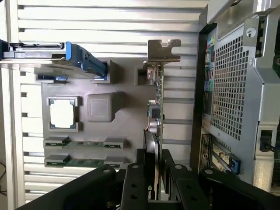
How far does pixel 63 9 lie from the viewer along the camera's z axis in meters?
0.312

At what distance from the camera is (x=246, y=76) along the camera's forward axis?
0.168 meters

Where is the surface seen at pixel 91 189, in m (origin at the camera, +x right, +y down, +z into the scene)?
(-0.025, 0.043, 0.089)

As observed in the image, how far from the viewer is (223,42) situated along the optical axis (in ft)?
0.736

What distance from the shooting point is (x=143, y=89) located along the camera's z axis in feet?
1.032

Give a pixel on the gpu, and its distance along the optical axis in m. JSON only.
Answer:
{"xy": [155, 114], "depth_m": 0.156}

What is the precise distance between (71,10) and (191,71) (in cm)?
24.8

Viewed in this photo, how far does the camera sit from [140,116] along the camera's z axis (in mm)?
319

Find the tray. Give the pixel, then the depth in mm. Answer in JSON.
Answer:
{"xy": [102, 107], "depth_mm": 177}

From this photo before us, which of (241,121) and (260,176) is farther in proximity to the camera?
(241,121)

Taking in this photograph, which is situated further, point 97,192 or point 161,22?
point 161,22

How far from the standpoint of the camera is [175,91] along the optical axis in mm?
318

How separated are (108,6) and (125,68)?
0.116 meters

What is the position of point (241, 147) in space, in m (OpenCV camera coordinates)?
(0.103, 0.041, 0.172)

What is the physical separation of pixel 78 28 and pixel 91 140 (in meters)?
0.210

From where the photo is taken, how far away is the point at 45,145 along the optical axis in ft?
0.997

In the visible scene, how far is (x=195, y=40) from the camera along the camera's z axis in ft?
1.008

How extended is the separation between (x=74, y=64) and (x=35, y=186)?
307 mm

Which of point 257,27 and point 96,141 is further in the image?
point 96,141
